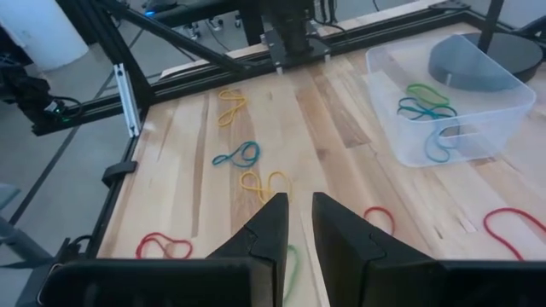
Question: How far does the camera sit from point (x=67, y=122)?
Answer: 25.0 in

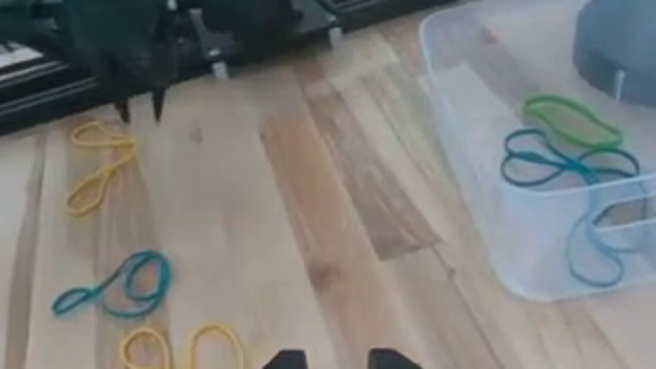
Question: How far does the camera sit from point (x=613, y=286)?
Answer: 14.4 in

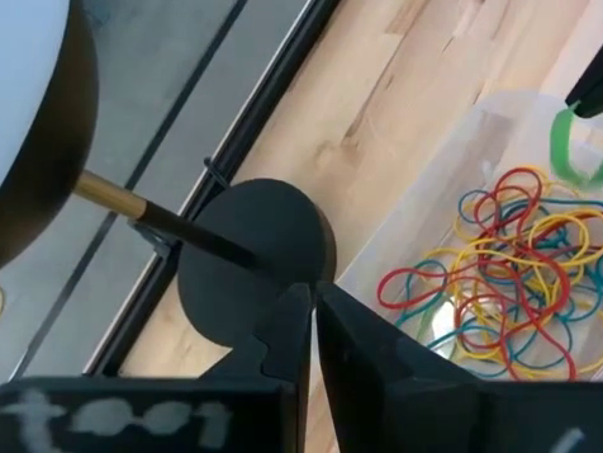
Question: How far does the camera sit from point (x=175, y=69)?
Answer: 79.6 in

